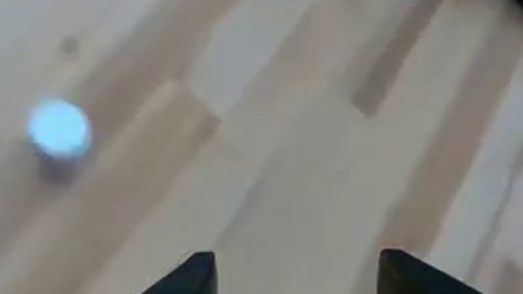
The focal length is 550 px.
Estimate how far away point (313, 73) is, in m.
0.40
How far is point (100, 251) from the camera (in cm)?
31.0
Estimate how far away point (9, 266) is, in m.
0.29
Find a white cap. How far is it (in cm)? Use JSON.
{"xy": [61, 131], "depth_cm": 25.9}
